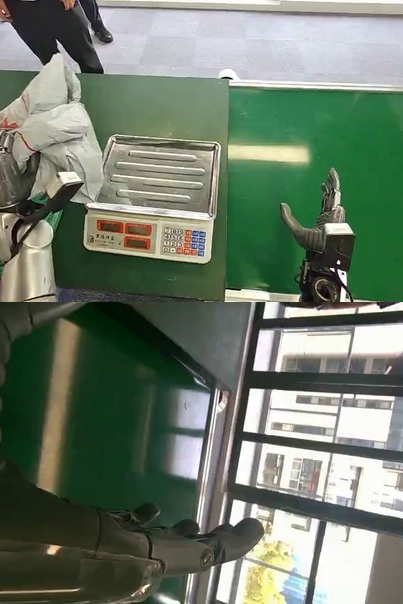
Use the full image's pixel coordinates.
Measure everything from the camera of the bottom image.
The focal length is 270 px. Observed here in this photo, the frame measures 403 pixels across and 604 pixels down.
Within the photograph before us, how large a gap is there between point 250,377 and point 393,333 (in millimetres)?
1080

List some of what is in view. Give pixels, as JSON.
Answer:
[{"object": "belt", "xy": [104, 415]}]

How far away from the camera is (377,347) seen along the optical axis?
2130mm

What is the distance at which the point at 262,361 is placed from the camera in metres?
2.469

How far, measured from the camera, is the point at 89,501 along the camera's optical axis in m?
0.364

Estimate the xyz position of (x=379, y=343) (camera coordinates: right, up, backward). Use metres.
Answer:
(1.351, 0.836, -2.125)

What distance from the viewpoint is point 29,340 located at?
25.4cm

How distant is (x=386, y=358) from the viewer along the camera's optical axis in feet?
6.894

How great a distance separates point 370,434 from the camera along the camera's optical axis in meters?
2.156

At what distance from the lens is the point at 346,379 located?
7.060ft

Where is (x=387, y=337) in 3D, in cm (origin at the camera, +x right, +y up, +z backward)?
(139.8, 87.0, -210.4)

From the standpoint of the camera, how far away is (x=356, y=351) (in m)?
2.191
